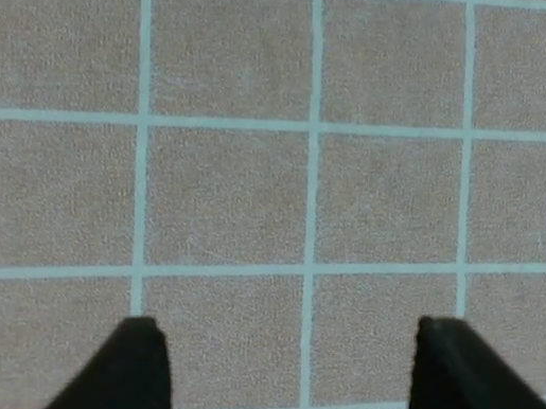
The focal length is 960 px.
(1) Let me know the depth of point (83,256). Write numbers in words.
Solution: Twenty-four centimetres.
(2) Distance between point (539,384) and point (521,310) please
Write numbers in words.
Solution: Two centimetres.
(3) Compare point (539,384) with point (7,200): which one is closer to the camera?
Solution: Point (7,200).
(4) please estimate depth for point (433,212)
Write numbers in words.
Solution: Twenty-seven centimetres.
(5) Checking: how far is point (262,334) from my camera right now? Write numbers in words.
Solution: Twenty-six centimetres.
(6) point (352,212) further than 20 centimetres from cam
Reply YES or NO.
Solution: YES.
